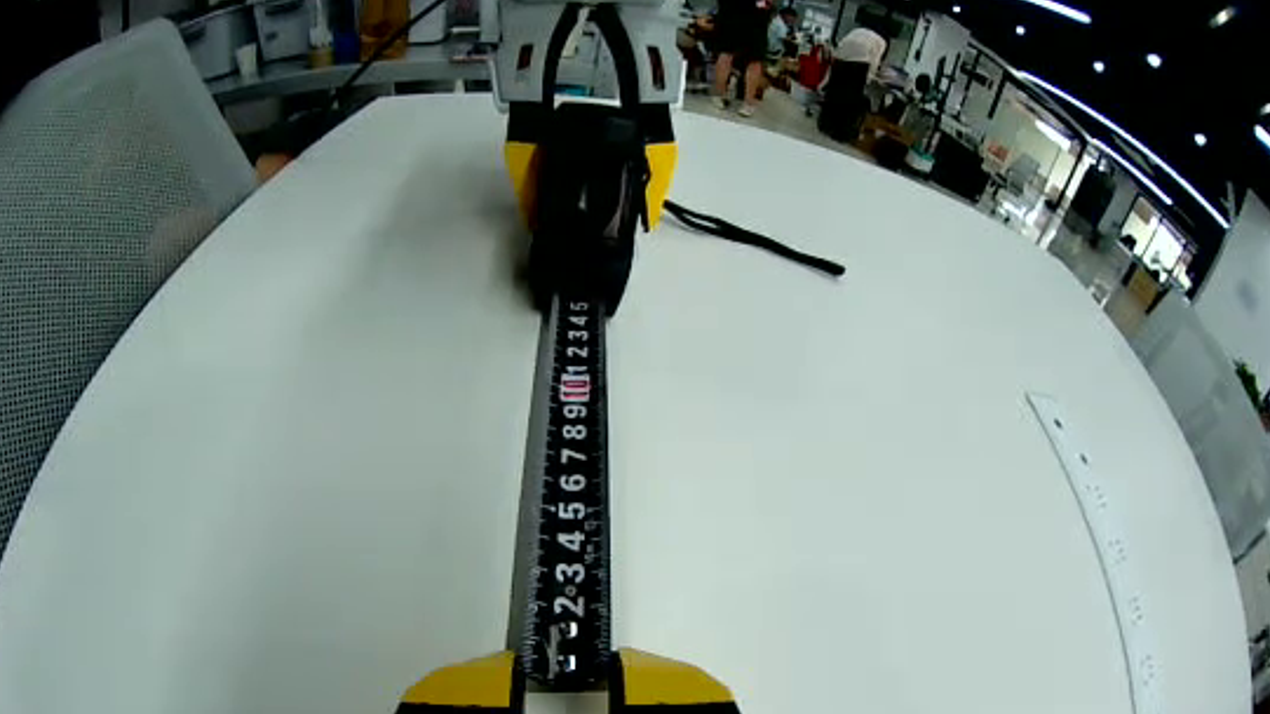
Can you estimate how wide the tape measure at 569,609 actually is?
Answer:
approx. 2.6 cm
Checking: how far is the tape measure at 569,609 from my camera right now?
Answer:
approx. 13.2 cm
